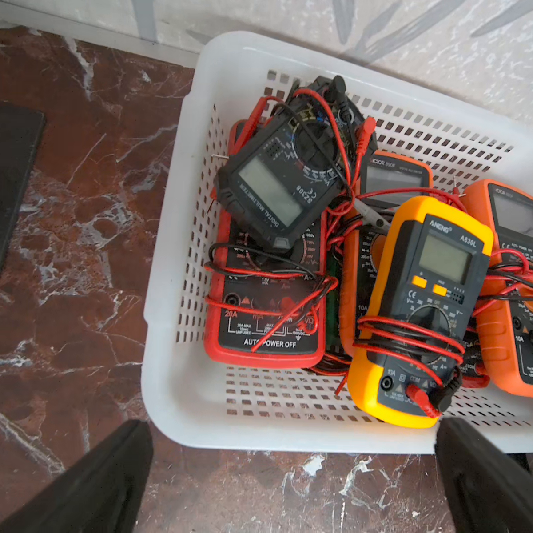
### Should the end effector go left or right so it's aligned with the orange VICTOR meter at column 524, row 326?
Right!

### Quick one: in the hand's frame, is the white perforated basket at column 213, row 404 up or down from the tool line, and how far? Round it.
Move 7 cm down.

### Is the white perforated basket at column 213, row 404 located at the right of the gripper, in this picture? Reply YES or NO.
NO

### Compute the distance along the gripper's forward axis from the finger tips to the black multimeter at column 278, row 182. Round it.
I'd say 14 cm.

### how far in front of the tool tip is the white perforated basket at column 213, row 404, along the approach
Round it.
Something like 7 cm.

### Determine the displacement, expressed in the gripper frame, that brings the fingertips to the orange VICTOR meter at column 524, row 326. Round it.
Shift 18 cm right, 6 cm down and 12 cm forward.

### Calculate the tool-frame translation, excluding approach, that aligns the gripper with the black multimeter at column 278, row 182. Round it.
To center the black multimeter at column 278, row 182 on the tool axis, the gripper moves 1 cm left and 4 cm up.

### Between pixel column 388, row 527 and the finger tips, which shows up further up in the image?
In the image, the finger tips appear further up.

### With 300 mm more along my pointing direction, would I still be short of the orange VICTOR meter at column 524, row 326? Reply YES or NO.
NO

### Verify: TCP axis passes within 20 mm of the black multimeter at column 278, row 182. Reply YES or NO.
NO

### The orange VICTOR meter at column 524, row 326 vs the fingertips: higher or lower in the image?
The orange VICTOR meter at column 524, row 326 is higher in the image.

